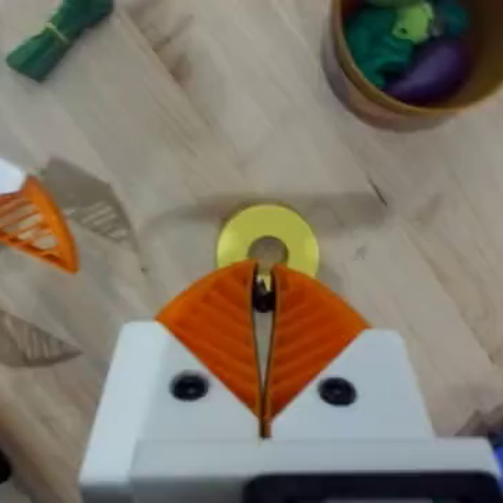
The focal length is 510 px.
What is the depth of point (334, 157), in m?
0.450
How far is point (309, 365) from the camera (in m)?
0.147
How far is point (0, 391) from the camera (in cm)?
45.1
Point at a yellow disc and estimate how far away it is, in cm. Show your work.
Position in the image: (264, 221)
Opposite edges: (219, 233), (317, 242)
Size in pixels = sqrt((317 - 219)**2 + (242 - 233)**2) = 98 px
Actual size ~ 8.4 cm
Distance from the camera = focal length * actual size / size in pixels = 510 * 8.4 / 98 = 43.7 cm
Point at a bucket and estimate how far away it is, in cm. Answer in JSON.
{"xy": [498, 37], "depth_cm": 38.6}
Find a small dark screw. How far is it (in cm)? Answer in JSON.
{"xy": [336, 389], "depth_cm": 13.8}
